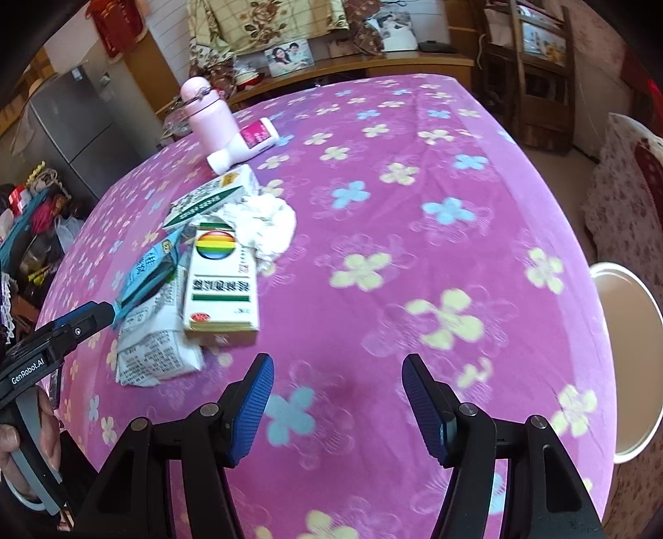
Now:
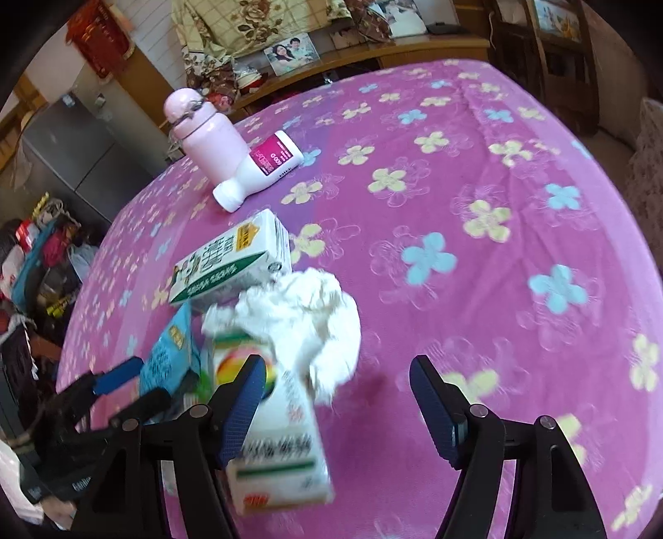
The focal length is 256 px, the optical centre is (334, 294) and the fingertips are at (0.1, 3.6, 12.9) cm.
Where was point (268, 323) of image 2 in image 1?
[236, 218]
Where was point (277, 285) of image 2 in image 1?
[245, 202]
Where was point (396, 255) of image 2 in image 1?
[329, 193]
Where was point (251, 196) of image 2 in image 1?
[236, 165]
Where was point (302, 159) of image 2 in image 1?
[278, 140]
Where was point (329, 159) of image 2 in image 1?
[298, 141]
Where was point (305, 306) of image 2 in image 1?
[262, 217]
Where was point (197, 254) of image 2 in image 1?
[190, 194]
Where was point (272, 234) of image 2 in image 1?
[248, 179]
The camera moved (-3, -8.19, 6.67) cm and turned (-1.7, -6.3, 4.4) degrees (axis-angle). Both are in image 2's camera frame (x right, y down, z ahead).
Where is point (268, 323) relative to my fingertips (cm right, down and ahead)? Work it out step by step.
In image 1: (236, 218)
Lens distortion: too large to triangulate
Depth ≈ 13.8 cm
Right of the camera = (x - centre x) × depth / focal length = (268 - 334) × 13.8 / 256 = -3.6 cm
Down from the camera = (y - centre y) × depth / focal length = (323 - 294) × 13.8 / 256 = 1.6 cm
Offset = (right, down, depth) - fingertips = (-3.6, 1.6, 13.8) - (0.1, 3.6, 12.9) = (-3.7, -2.0, 0.9) cm
Is that point where the fingertips would close? maybe
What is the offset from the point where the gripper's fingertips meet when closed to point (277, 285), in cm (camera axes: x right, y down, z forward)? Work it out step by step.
In image 1: (245, 202)
Lens distortion: too large to triangulate
Depth ≈ 15.8 cm
Right of the camera = (x - centre x) × depth / focal length = (277 - 334) × 15.8 / 256 = -3.5 cm
Down from the camera = (y - centre y) × depth / focal length = (285 - 294) × 15.8 / 256 = -0.6 cm
Offset = (right, down, depth) - fingertips = (-3.5, -0.6, 15.8) - (0.1, 3.6, 12.9) = (-3.6, -4.2, 2.9) cm
Is that point where the fingertips would close? no
